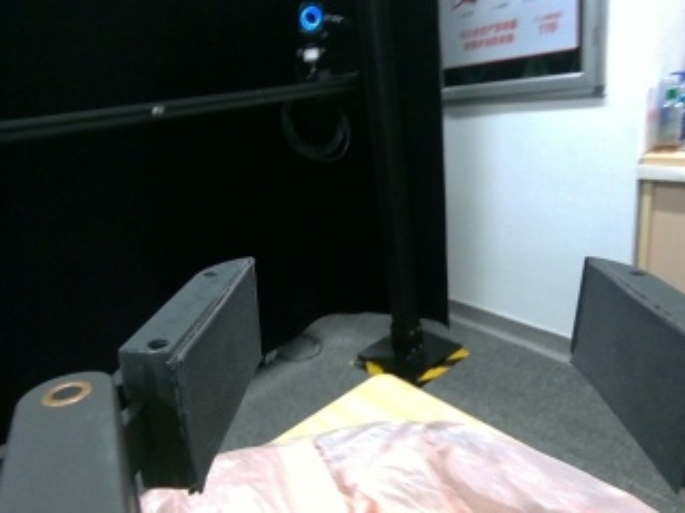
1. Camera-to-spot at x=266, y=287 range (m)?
The camera is 1.63 meters from the spot at x=266, y=287.
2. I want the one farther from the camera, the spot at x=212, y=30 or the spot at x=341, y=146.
It would be the spot at x=341, y=146.
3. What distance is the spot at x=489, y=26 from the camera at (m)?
1.46 meters.
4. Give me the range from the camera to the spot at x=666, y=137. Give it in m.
That's 1.25 meters.
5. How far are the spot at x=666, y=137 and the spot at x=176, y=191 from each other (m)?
Best guess: 1.40 meters.
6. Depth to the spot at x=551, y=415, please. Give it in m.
1.39 meters, roughly.
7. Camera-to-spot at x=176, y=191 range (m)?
1.35 meters.
